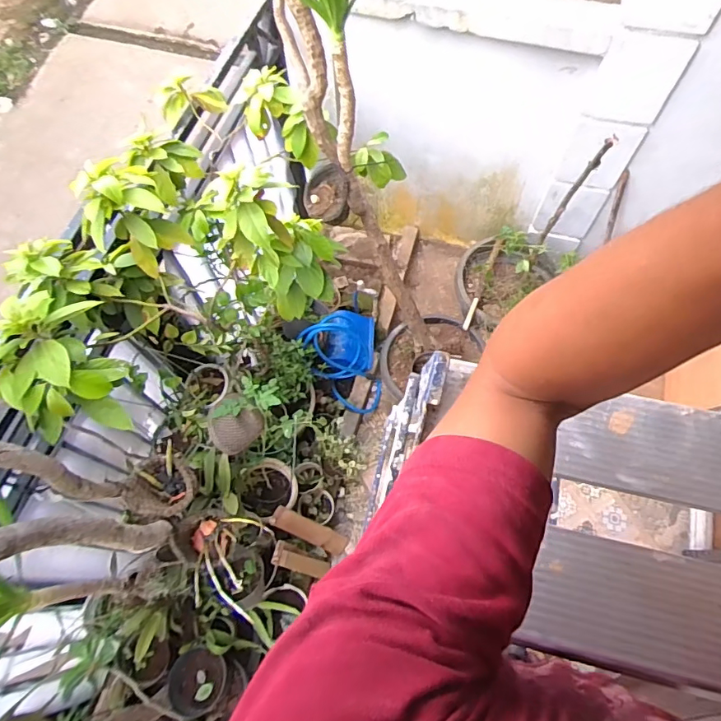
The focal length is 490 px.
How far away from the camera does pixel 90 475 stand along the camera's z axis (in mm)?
1429

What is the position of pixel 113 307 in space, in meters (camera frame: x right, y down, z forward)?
(-0.692, -0.149, 1.377)

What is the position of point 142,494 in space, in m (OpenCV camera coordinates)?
(-0.551, 0.338, 1.240)

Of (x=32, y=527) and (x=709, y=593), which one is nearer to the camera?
(x=709, y=593)

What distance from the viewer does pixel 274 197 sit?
233.2cm

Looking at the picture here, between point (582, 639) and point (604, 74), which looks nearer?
point (582, 639)

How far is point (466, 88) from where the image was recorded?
203.1cm

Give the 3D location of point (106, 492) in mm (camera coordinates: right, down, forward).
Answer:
(-587, 305, 1133)

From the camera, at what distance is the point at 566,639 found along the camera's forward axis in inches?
13.67

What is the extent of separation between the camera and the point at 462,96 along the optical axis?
6.791ft

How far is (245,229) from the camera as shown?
104.8 centimetres

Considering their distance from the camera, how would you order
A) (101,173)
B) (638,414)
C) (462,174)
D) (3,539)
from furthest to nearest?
(462,174) → (101,173) → (3,539) → (638,414)

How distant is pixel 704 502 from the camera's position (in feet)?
1.242

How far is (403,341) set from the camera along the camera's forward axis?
2.307 meters

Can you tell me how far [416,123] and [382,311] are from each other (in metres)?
0.932

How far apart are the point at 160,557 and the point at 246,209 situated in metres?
0.936

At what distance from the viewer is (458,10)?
1.731 m

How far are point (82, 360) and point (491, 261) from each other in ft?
6.092

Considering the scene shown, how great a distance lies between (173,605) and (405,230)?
2201 millimetres

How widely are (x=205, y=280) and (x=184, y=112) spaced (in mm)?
570

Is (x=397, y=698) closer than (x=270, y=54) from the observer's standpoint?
Yes

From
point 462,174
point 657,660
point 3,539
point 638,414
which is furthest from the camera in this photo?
point 462,174

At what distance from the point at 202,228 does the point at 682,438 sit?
1.442m
